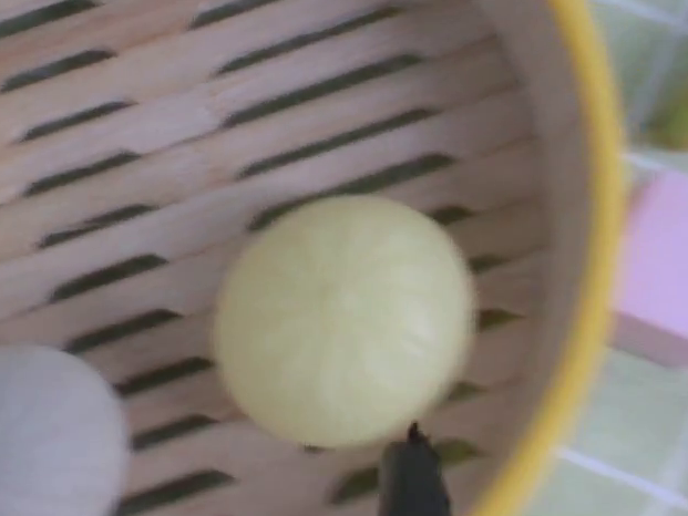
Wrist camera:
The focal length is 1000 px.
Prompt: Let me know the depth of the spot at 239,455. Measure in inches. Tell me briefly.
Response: Close to 8.9in.

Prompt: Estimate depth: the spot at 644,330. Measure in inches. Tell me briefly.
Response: Around 9.3in.

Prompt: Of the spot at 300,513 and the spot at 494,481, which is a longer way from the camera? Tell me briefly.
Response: The spot at 300,513 is the farther one.

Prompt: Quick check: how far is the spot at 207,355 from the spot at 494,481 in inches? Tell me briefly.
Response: Best guess: 2.9in.

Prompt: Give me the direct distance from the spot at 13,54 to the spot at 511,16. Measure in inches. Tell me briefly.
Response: It's about 4.6in.

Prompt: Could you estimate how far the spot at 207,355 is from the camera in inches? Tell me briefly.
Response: The spot at 207,355 sits about 9.1in away.

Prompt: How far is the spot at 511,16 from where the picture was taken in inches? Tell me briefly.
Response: Roughly 8.9in.

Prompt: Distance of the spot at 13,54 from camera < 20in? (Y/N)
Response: Y.

